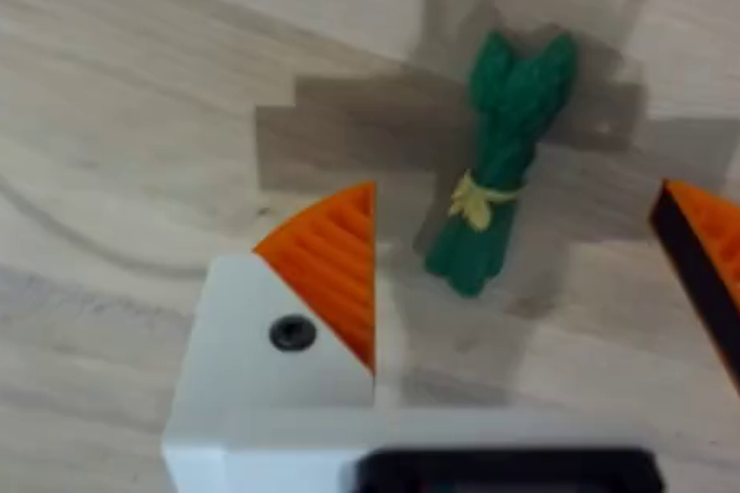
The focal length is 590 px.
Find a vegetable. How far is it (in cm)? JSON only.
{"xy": [500, 161], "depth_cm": 21.1}
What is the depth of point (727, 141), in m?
0.225
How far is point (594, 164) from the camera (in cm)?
22.8
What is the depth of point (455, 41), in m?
0.205
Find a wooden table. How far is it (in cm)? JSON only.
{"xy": [65, 102], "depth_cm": 21.7}
